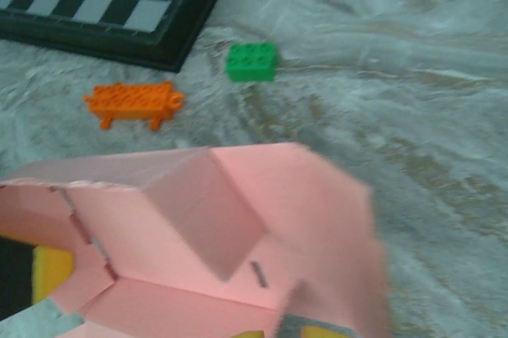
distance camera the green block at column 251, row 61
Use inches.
~13.6 in.
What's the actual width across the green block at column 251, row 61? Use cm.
~3.5 cm.
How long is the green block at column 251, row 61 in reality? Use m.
~0.051 m.
